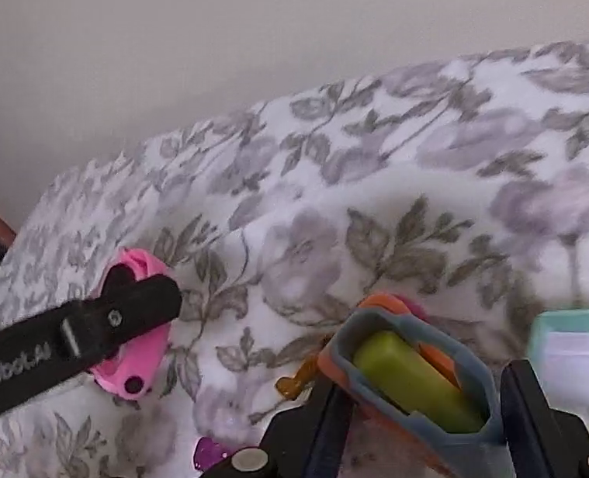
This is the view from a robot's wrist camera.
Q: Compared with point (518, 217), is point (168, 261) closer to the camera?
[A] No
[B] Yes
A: A
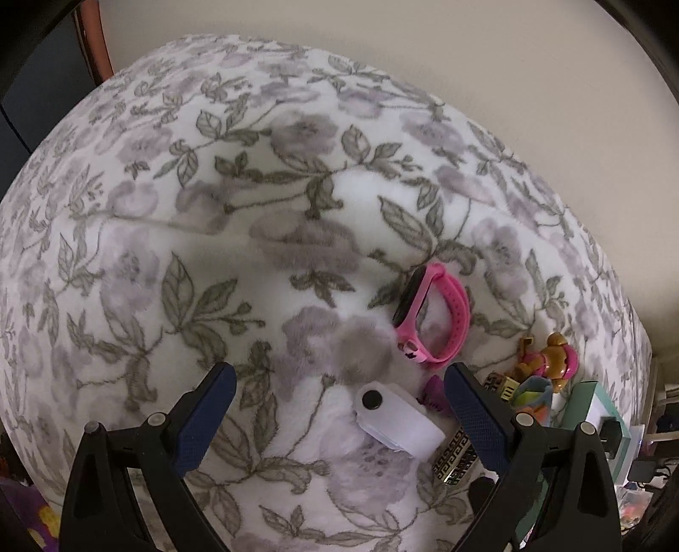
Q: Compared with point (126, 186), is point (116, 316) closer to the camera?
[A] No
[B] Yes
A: B
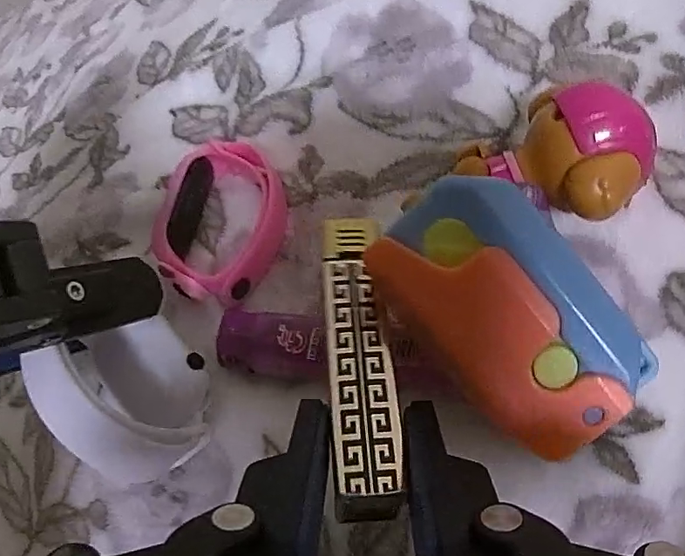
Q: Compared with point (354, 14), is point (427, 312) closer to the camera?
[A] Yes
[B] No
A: A
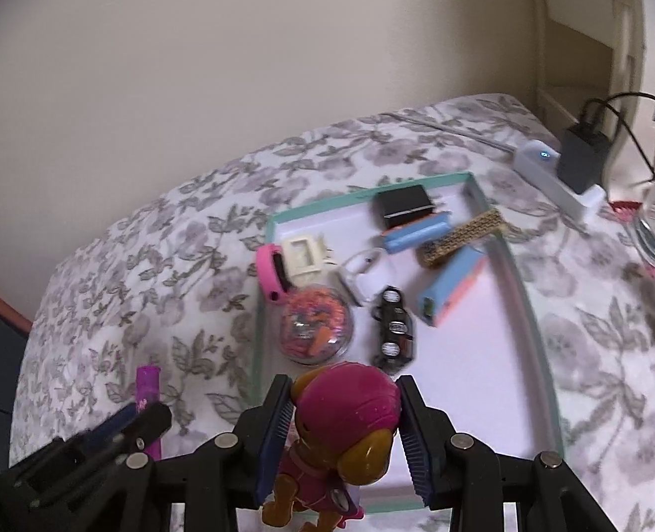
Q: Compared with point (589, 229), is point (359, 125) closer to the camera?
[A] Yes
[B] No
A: B
